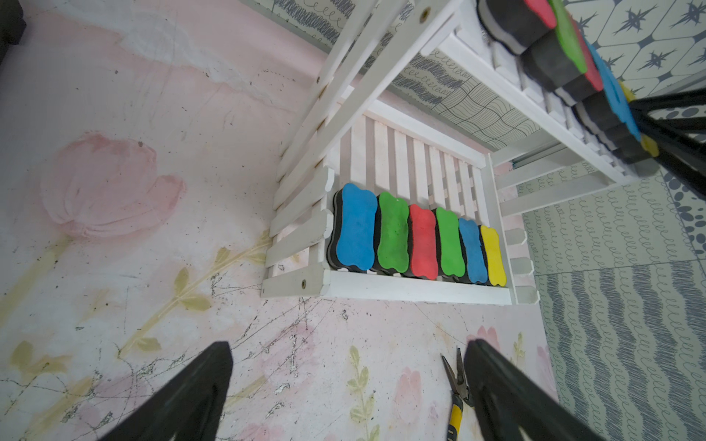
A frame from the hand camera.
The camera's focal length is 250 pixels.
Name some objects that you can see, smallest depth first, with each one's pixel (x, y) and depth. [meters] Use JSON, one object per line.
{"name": "blue eraser", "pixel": [355, 246], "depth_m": 0.210}
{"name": "red eraser", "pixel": [422, 247], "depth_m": 0.248}
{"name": "blue eraser", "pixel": [477, 272], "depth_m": 0.285}
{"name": "yellow eraser", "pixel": [497, 275], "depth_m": 0.305}
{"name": "pliers", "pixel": [460, 394], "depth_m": 0.404}

